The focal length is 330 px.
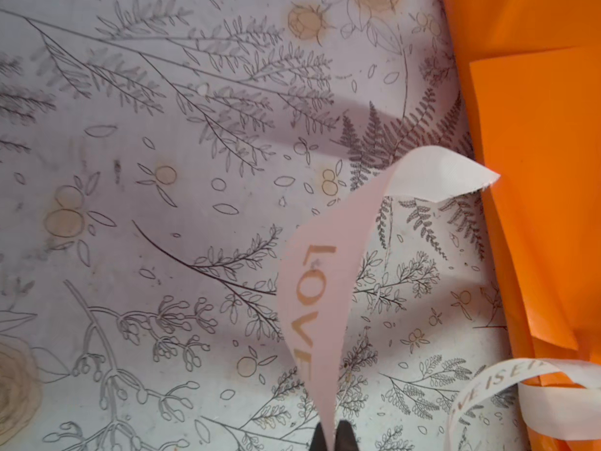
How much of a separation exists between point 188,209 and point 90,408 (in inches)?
3.34

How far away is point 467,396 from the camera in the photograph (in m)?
0.18

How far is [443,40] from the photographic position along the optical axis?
0.21 m

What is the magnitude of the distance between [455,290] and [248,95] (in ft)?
0.51

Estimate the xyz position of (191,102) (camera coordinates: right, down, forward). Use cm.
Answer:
(-5.0, -5.3, 16.3)

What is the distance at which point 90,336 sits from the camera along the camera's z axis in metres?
0.14

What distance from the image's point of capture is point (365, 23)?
195 millimetres

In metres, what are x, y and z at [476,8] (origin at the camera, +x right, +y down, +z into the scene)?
(0.105, -0.119, 0.191)

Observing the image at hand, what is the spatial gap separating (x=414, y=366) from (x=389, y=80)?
15.7 centimetres

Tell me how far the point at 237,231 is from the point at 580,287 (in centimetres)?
21.6

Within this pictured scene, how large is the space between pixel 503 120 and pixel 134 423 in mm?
240

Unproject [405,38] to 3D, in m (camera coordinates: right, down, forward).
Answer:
(0.065, -0.106, 0.202)

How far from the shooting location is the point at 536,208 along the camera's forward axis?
0.19 meters

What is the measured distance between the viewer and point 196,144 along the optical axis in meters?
0.16

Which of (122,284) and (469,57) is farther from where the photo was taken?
(469,57)

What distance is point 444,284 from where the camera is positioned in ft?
0.62

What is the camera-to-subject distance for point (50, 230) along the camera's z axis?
0.14 meters

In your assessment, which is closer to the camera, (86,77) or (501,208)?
(86,77)

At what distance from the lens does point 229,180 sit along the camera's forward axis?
163mm

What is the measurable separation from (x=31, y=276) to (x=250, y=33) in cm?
14.0

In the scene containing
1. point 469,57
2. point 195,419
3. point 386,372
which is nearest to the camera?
point 195,419

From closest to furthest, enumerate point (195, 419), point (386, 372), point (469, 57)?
point (195, 419)
point (386, 372)
point (469, 57)
